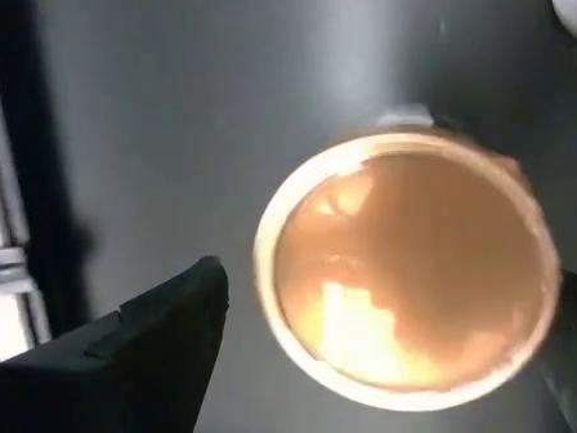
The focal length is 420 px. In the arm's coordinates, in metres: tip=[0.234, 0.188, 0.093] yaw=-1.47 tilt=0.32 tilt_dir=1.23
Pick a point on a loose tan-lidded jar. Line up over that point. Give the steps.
Loose tan-lidded jar: pixel (406, 263)
Going straight down, the gripper lands at: (369, 277)
Gap right in the image ≈ 0.011 m
Gap up in the image ≈ 0.014 m
Image right, in the arm's axes = (cos(yaw), sin(yaw)) = (cos(-1.47), sin(-1.47)) = (0.101, -0.995)
Image up, in the arm's axes = (-sin(yaw), cos(yaw)) = (0.995, 0.101)
Move = gap right * image right + gap up * image up = 0.011 * (0.101, -0.995) + 0.014 * (0.995, 0.101) = (0.015, -0.010) m
New position = tip + move = (0.234, 0.188) + (0.015, -0.010) = (0.249, 0.178) m
Distance to move = sqrt(0.015^2 + (-0.010)^2) = 0.018 m
Lined up to begin with (within 0.02 m)? 0.018 < 0.02, so yes
